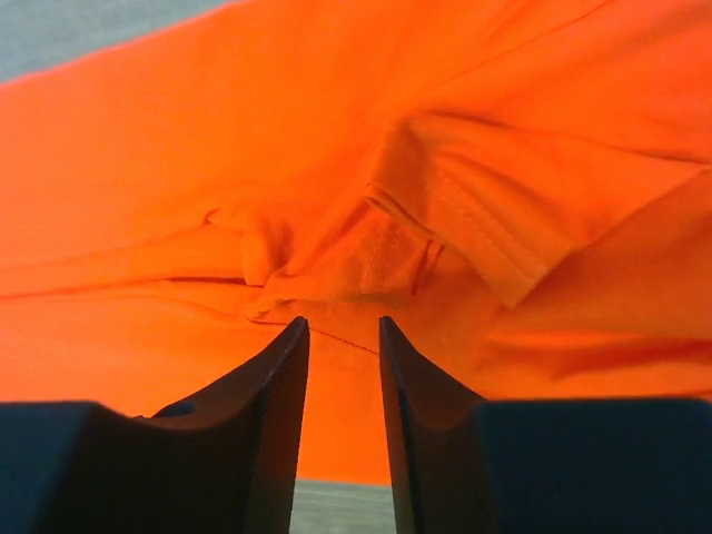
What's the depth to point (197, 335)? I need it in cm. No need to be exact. 23 cm
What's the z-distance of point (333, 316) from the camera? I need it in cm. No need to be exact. 20 cm
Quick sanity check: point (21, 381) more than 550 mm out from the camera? no
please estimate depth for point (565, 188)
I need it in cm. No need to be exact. 16 cm
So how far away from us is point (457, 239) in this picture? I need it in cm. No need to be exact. 17 cm
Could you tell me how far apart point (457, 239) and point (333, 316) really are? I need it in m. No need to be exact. 0.07 m
